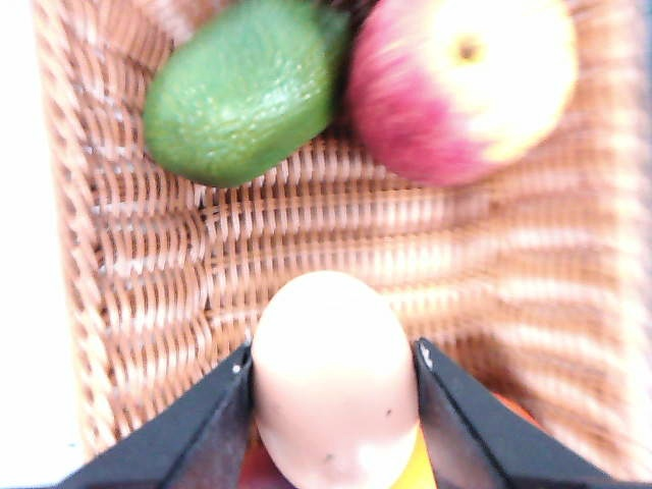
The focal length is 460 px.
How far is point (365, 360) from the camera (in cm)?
10.1
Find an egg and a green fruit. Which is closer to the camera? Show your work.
Egg: at (336, 401), depth ≈ 9.8 cm
Green fruit: at (246, 92), depth ≈ 15.3 cm
Depths: 9.8 < 15.3
Closer to the camera: egg
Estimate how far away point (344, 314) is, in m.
0.105
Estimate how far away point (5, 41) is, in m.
0.214
